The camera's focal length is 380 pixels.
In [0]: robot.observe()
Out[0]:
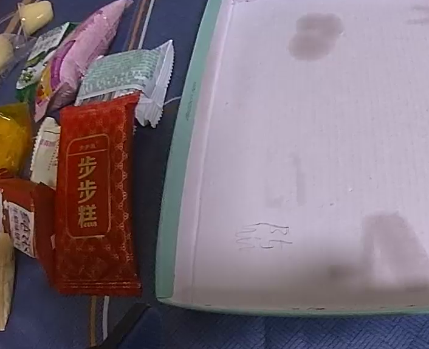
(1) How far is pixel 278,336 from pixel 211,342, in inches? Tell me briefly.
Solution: Somewhere around 1.4 inches.
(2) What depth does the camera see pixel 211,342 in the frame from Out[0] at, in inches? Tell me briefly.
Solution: It's roughly 6.9 inches from the lens.
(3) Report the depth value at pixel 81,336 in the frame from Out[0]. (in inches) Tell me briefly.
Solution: It's roughly 8.0 inches from the lens.
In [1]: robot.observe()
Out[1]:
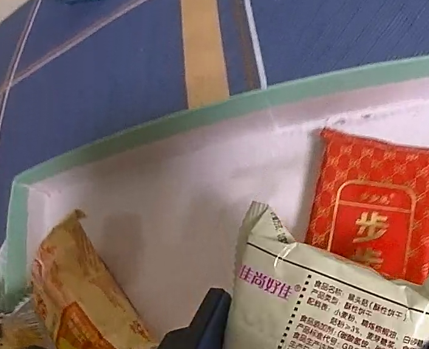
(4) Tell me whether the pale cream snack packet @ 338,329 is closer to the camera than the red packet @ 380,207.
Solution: yes
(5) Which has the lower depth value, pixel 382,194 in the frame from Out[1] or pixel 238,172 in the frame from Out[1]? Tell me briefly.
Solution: pixel 382,194 in the frame from Out[1]
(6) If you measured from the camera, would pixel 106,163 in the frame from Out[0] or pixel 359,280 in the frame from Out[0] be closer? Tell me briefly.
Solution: Should be pixel 359,280 in the frame from Out[0].
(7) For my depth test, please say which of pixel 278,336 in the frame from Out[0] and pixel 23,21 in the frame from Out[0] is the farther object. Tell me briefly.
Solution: Pixel 23,21 in the frame from Out[0] is more distant.
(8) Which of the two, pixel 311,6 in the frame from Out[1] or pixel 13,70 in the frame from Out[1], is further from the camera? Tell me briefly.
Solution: Probably pixel 13,70 in the frame from Out[1].
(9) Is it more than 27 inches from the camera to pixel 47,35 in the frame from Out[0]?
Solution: no
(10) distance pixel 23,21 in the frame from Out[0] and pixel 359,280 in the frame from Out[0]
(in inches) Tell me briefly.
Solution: They're about 16.1 inches apart.
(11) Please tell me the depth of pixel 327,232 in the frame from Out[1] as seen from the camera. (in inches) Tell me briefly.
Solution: Pixel 327,232 in the frame from Out[1] sits about 5.7 inches away.
